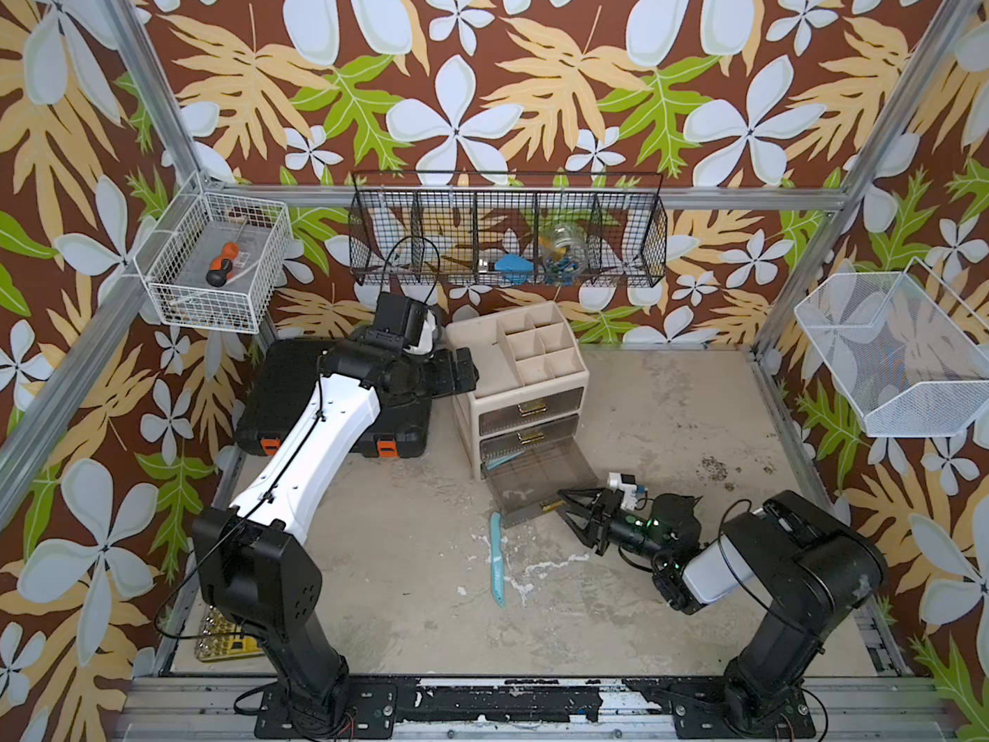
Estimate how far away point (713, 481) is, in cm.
101.1
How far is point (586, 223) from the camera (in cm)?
98.1
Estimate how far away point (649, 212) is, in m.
0.958
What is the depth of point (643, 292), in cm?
115.4
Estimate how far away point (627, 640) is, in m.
0.827
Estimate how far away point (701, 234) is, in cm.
103.6
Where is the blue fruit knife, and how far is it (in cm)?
(497, 542), 92.0 cm
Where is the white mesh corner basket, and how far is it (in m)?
(911, 356), 0.824 m
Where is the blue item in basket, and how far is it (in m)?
(514, 266), 0.969 m
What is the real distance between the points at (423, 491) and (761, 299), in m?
0.874
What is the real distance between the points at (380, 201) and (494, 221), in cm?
21.4
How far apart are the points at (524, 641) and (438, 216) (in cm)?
76.5
